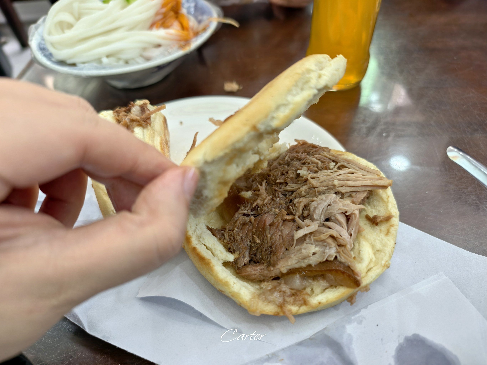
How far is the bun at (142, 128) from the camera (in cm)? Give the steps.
Edge pixels: (124, 106), (112, 215)
True size ≈ 6.8 cm
Size in the image = sqrt((124 - 112)^2 + (215 - 106)^2) = 110 px
Focal length ≈ 320 px
Depth = focal length * true size / size in the image = 320 * 6.8 / 110 = 19.8 cm
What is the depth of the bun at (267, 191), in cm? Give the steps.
Edge pixels: (291, 65), (291, 321)
True size ≈ 12.9 cm
Size in the image = 321 - 65 = 256 px
Depth = focal length * true size / size in the image = 320 * 12.9 / 256 = 16.1 cm
